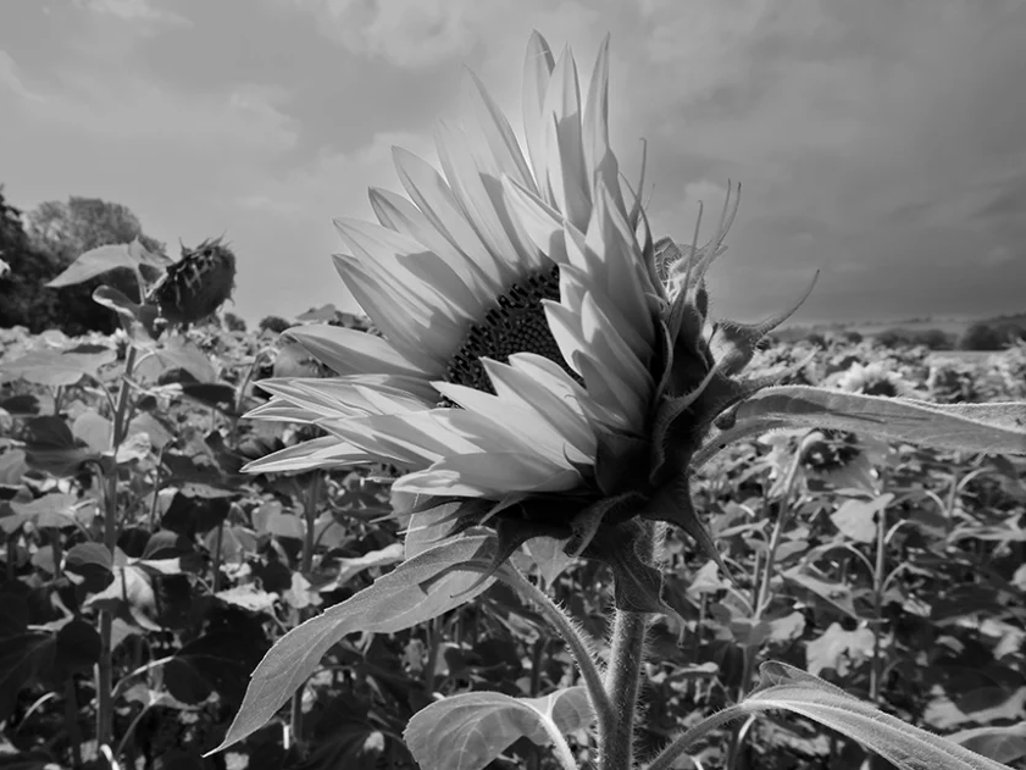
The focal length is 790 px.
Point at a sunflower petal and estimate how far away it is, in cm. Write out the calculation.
Location: (489, 476)
Endpoints: (392, 486), (577, 474)
Size in the image = √((577 - 392)² + (486 - 474)²) = 185 px
Real size ≈ 6.8 cm
Depth = focal length · real size / size in the image = 790 · 6.8 / 185 = 29.0 cm
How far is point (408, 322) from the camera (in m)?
0.413
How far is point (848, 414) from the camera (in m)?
0.291
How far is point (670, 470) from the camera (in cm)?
29.2
